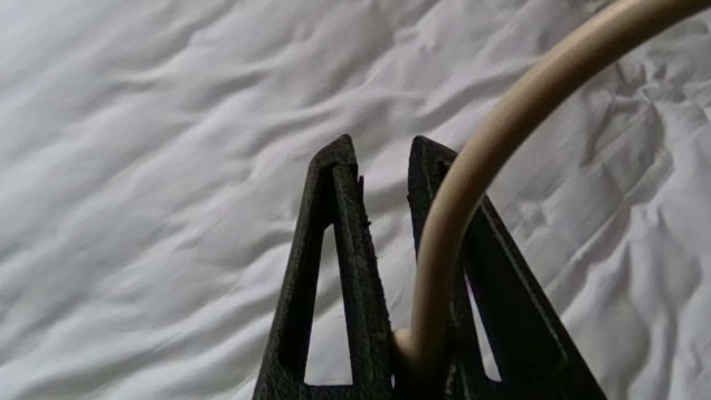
<question>What is the depth value of pixel <88, 275>?</question>
<answer>514 mm</answer>
<question>What is the depth value of pixel <204, 143>?</question>
<answer>570 mm</answer>
<question>What is the depth value of pixel <246, 154>?</question>
<answer>567 mm</answer>
<question>What is the depth value of pixel <207, 267>?</question>
<answer>523 mm</answer>
